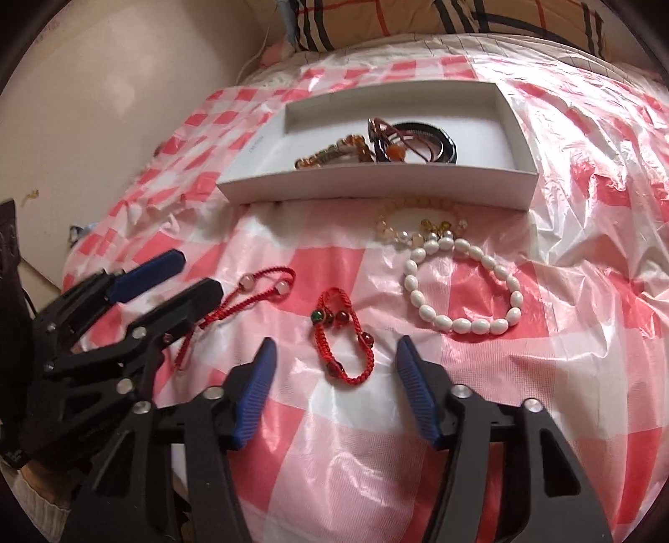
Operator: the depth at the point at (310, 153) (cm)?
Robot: 26.6
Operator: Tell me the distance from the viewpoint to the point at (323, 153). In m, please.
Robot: 0.234
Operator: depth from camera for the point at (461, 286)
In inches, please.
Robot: 5.1
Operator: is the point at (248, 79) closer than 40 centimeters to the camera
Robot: No
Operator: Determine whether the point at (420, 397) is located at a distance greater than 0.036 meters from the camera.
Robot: Yes
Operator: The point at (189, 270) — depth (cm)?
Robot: 21.2
